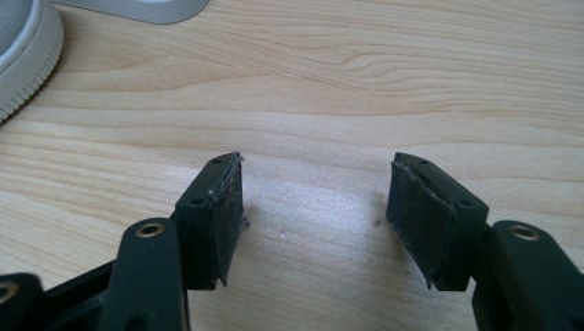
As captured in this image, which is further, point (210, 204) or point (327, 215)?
point (327, 215)

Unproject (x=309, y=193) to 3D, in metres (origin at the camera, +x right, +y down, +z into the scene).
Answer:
(0.007, 0.010, 0.112)

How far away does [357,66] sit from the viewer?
144 millimetres

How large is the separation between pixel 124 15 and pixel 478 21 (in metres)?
0.194

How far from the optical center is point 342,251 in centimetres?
10.1

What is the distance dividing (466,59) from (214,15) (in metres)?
0.134

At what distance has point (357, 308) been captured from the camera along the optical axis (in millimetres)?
92

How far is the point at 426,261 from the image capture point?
7.5cm

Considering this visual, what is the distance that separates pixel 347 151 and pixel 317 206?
0.088 ft

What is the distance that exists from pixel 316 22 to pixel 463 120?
0.296 feet

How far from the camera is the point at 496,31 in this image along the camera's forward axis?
15.6 centimetres

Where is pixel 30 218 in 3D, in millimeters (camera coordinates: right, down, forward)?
(-95, 19, 108)

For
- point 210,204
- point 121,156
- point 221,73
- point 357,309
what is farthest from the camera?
point 221,73

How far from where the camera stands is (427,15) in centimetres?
16.3

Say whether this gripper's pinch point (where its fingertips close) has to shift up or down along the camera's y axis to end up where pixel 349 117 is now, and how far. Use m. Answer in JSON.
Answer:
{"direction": "up", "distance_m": 0.029}

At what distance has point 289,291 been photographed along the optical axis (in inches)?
3.74

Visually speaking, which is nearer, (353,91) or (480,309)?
(480,309)

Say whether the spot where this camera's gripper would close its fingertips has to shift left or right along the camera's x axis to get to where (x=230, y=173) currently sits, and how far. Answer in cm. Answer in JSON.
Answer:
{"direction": "left", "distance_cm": 2.3}

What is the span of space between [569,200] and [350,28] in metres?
0.121

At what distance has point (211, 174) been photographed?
6.9cm

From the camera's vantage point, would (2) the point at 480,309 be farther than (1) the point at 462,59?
No

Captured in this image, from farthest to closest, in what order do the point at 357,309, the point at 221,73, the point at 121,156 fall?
the point at 221,73, the point at 121,156, the point at 357,309

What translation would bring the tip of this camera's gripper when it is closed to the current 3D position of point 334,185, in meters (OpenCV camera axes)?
(0.007, -0.001, 0.001)

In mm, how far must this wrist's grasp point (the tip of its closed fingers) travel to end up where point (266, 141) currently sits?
29

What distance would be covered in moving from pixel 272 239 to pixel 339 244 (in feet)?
0.076

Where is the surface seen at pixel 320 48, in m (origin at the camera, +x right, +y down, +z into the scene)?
(0.015, -0.059, 0.150)

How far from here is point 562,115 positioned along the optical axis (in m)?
0.128
